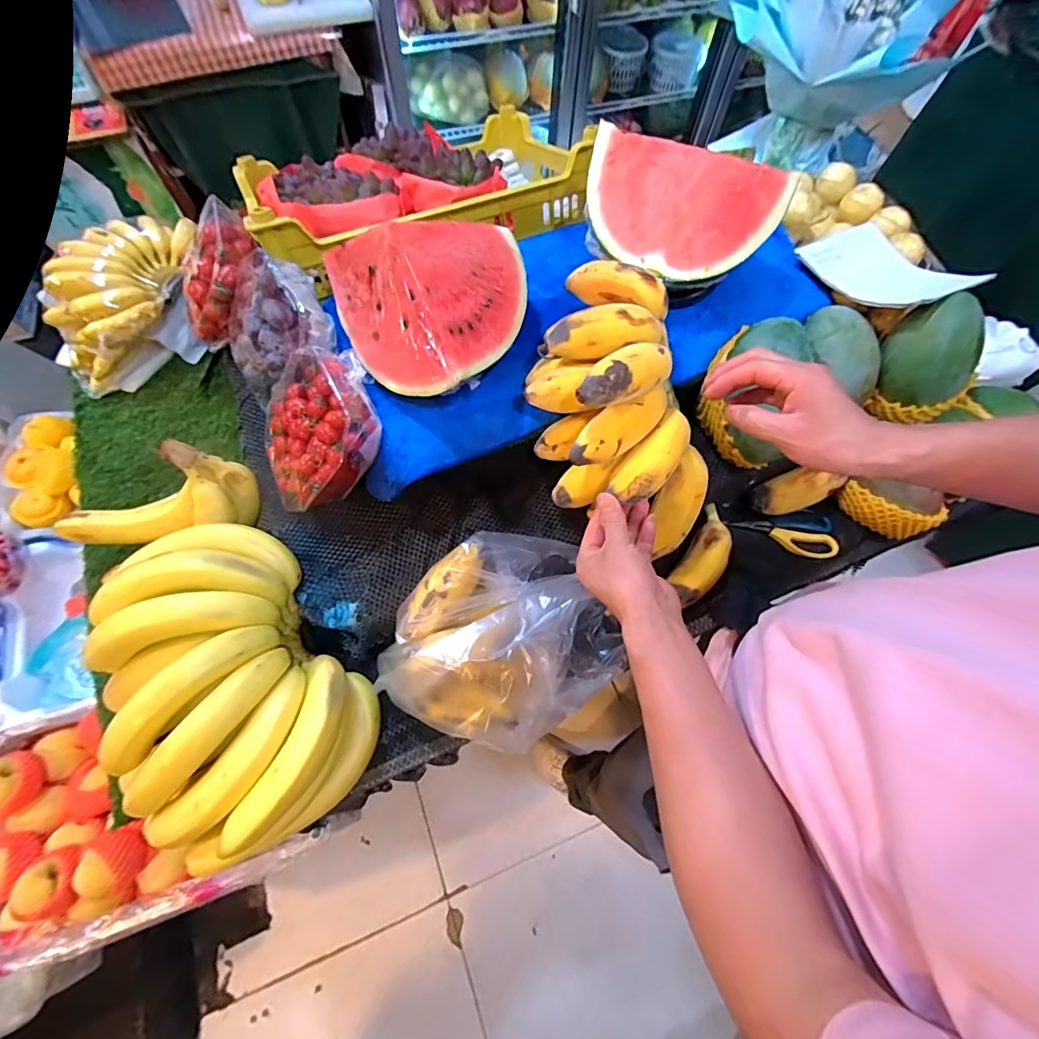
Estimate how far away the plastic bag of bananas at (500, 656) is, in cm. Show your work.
Opposite edges: (392, 702), (576, 548)
Real span ≈ 24.0 cm
Span in pixels = √((576 − 392)² + (702 − 548)²) = 240 px
Focal length ≈ 460 px
Distance from the camera = focal length × real span ÷ span in pixels = 460 × 24.0 ÷ 240 = 46.0 cm
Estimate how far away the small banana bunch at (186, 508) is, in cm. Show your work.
Opposite edges: (52, 529), (259, 492)
Real span ≈ 22.6 cm
Span in pixels = √((259 − 52)² + (529 − 492)²) = 210 px
Distance from the camera = focal length × real span ÷ span in pixels = 460 × 22.6 ÷ 210 = 49.5 cm
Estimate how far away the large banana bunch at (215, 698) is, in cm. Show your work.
Opposite edges: (130, 555), (298, 834)
Real span ≈ 29.8 cm
Span in pixels = √((298 − 130)² + (834 − 555)²) = 326 px
Distance from the camera = focal length × real span ÷ span in pixels = 460 × 29.8 ÷ 326 = 42.0 cm
